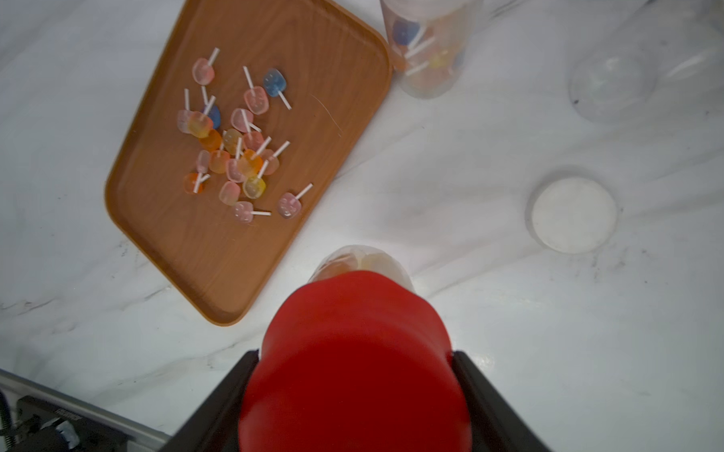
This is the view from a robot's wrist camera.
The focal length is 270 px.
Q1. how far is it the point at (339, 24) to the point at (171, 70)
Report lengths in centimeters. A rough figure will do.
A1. about 19 centimeters

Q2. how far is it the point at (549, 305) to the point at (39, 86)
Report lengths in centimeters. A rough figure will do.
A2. about 62 centimeters

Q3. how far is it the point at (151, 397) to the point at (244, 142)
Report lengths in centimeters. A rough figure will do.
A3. about 32 centimeters

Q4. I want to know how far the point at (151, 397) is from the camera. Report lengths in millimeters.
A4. about 328 millimeters

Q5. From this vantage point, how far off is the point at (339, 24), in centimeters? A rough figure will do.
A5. about 23 centimeters

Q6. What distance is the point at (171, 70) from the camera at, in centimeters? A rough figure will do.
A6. about 28 centimeters

